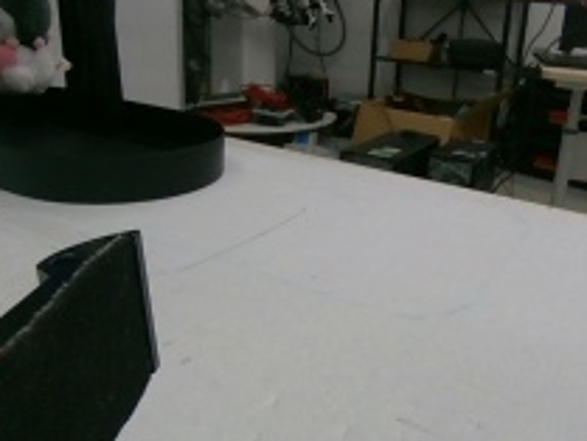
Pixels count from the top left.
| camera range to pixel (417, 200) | 41.9 cm |
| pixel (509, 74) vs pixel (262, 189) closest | pixel (262, 189) |
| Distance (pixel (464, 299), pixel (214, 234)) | 14.6 cm |
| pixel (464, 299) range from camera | 28.3 cm |
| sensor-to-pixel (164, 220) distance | 37.1 cm |
